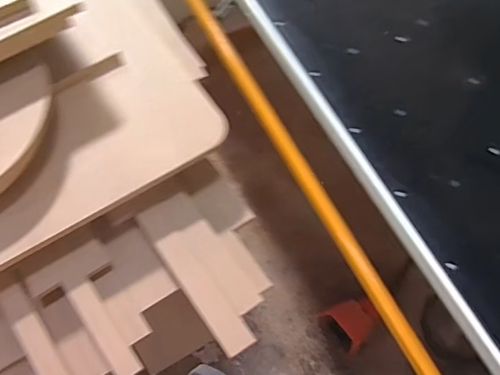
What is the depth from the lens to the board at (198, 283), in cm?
77.5
